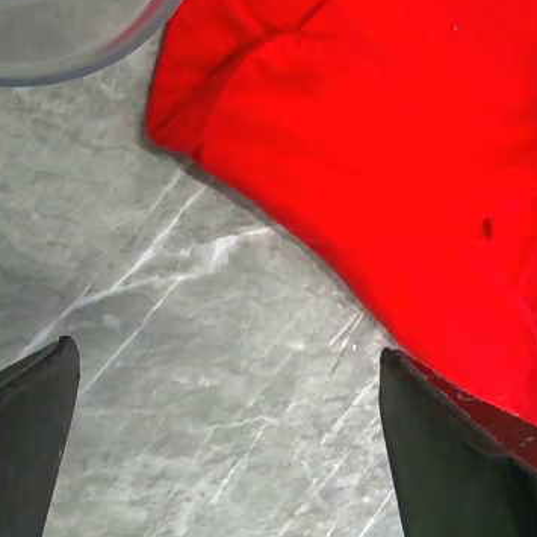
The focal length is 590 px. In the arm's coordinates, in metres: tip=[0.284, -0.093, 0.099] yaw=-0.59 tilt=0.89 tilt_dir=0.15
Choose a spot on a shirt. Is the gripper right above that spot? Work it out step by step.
Shirt: pixel (419, 118)
Where the gripper would land: (70, 276)
Error right in the image ≈ 0.184 m
Error up in the image ≈ 0.050 m
Image right, in the arm's axes = (cos(yaw), sin(yaw)) = (cos(-0.59), sin(-0.59)) = (0.831, -0.556)
Image up, in the arm's axes = (-sin(yaw), cos(yaw)) = (0.556, 0.831)
Move = error right · image right + error up · image up = 0.184 · (0.831, -0.556) + 0.050 · (0.556, 0.831) = (0.181, -0.061) m
Target = tip + move = (0.284, -0.093) + (0.181, -0.061) = (0.465, -0.154) m
Length of the move = √(0.181² + (-0.061)²) = 0.191 m
Lined up (within 0.02 m)? 0.191 ≥ 0.02, so no
